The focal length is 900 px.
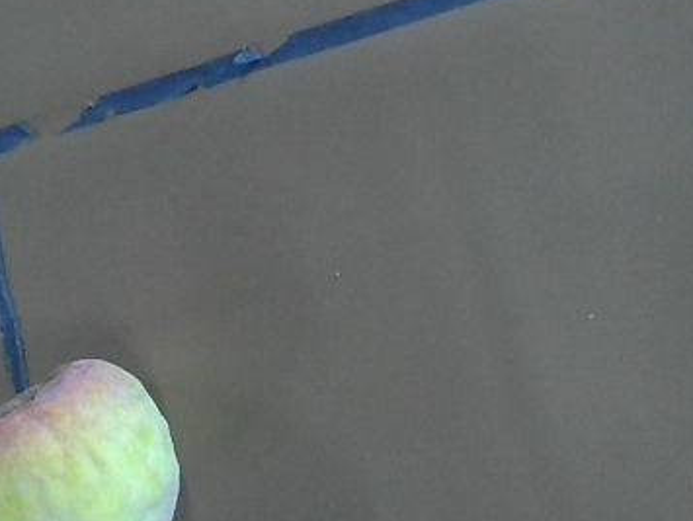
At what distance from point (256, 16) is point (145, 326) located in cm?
12.7

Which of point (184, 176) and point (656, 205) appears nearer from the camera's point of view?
point (656, 205)

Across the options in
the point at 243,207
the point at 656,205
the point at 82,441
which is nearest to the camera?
the point at 82,441

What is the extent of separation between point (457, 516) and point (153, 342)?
128 mm

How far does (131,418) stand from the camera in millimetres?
302

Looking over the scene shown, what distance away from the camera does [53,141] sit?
350 millimetres

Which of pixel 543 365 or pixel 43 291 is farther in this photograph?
pixel 43 291

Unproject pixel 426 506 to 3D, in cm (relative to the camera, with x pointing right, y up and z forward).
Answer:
(2.8, -8.7, 33.1)

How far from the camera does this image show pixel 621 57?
31.8 cm

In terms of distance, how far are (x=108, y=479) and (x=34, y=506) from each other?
0.023 meters

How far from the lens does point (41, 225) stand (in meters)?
0.351

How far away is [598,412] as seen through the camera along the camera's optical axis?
1.056 feet

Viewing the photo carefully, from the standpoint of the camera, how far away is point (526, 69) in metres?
0.323

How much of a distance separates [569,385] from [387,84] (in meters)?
0.124

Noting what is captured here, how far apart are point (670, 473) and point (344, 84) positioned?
0.575ft

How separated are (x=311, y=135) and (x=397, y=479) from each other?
0.421ft

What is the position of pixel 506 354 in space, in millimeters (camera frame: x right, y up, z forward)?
(56, -33, 326)

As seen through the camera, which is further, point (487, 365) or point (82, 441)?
point (487, 365)

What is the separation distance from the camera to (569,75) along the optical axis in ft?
1.053

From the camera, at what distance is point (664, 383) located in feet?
1.046

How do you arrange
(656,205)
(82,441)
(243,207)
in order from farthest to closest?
(243,207), (656,205), (82,441)

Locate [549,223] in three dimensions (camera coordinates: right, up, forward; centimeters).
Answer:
(7.1, 1.3, 32.3)

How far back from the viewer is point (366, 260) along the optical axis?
33.3 cm
